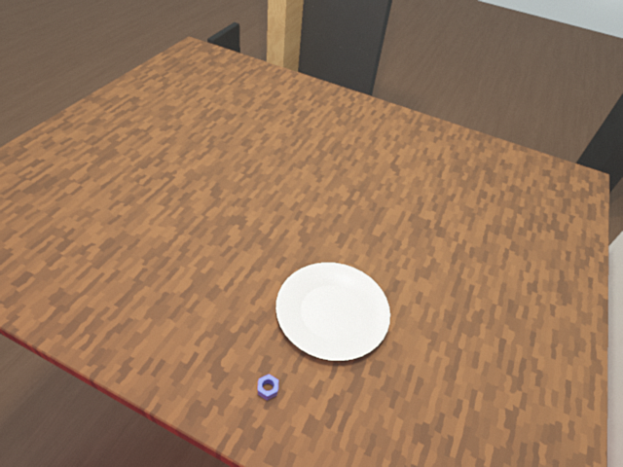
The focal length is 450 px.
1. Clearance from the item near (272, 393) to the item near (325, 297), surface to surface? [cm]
5.5
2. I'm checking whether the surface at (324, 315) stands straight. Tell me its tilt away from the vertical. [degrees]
90
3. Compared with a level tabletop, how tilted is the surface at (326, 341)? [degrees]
20
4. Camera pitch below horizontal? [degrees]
47
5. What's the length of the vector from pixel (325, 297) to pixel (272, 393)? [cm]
17.8
